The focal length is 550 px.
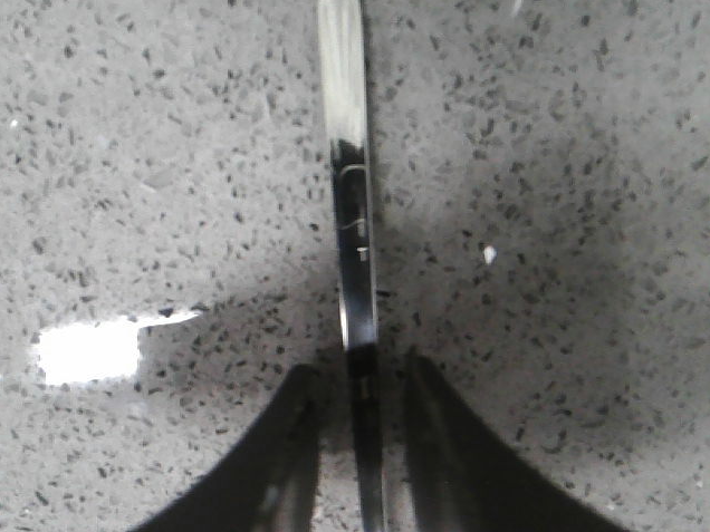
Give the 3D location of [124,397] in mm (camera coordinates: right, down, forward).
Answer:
(-52, 30, 125)

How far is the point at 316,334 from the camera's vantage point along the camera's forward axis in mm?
123

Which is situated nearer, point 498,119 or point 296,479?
point 296,479

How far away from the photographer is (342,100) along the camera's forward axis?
4.45 inches

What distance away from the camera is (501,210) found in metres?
0.12

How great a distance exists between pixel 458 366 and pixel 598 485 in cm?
4.4

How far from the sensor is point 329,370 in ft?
0.41

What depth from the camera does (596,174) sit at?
0.12m

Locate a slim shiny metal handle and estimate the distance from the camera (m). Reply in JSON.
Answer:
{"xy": [353, 221], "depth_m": 0.118}

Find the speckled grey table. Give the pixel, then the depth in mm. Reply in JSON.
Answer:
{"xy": [578, 165], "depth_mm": 117}

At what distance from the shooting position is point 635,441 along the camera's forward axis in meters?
0.13

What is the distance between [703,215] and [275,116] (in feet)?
0.31

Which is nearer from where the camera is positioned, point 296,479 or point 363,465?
point 296,479

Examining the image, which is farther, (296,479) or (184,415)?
(184,415)

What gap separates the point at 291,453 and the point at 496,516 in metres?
0.03

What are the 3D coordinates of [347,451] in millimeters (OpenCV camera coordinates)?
(-2, 43, 128)

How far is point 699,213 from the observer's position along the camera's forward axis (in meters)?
0.12

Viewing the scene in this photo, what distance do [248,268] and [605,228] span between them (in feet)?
0.26

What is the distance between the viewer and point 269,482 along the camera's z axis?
7.4cm
